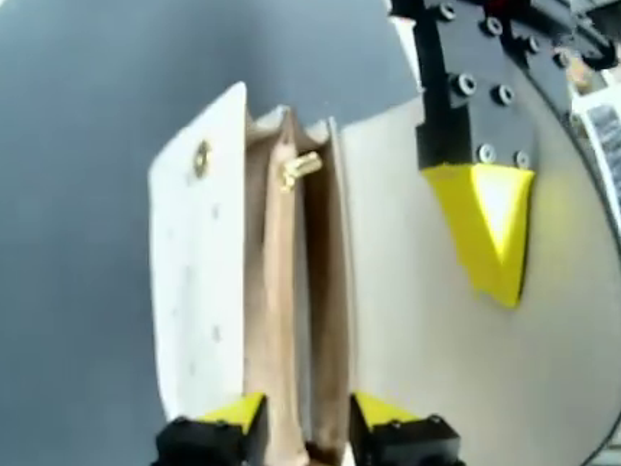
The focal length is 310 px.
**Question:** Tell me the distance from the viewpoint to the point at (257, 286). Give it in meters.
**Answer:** approx. 0.119 m

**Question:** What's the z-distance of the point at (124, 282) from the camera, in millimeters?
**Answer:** approx. 196 mm

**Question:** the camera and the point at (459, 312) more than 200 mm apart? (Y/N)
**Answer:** N

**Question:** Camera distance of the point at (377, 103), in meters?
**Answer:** approx. 0.408 m

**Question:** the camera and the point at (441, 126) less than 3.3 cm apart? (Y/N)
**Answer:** N

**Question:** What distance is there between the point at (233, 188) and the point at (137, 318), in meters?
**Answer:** approx. 0.149 m

